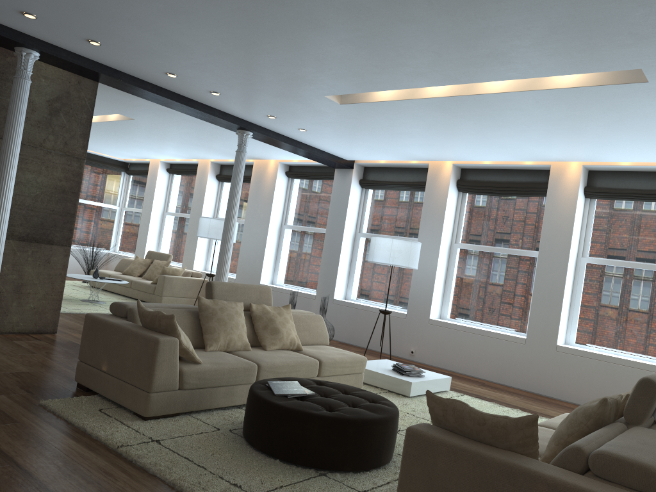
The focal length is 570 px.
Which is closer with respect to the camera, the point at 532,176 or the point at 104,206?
the point at 532,176

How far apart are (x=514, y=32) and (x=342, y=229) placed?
5.98 m

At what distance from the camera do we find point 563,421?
3.04m

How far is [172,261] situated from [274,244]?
128 inches

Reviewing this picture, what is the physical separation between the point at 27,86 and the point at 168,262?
5792 mm

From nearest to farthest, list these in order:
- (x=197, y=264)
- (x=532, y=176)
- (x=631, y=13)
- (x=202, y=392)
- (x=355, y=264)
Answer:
(x=631, y=13) < (x=202, y=392) < (x=532, y=176) < (x=355, y=264) < (x=197, y=264)

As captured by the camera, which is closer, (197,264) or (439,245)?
(439,245)

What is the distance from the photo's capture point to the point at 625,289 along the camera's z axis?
7119 mm

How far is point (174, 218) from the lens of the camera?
13.2 meters

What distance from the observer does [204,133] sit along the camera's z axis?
9055mm

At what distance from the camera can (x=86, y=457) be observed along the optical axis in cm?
315

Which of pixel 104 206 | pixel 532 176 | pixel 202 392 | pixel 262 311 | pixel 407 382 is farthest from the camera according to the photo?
pixel 104 206

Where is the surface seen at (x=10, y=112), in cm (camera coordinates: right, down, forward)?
(-312, -131, 558)

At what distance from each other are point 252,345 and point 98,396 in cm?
144

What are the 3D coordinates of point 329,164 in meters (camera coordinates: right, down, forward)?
(0.03, -1.37, 9.58)

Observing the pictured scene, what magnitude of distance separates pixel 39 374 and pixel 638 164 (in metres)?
6.83

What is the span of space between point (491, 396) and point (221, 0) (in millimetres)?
5181

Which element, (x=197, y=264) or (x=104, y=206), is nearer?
(x=197, y=264)

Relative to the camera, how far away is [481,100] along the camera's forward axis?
17.6ft

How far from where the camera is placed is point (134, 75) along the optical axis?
631cm

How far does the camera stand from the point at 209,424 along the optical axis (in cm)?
400

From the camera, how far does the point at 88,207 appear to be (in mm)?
13928

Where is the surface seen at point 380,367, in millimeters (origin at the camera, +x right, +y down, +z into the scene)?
(598, 1375, 6433)
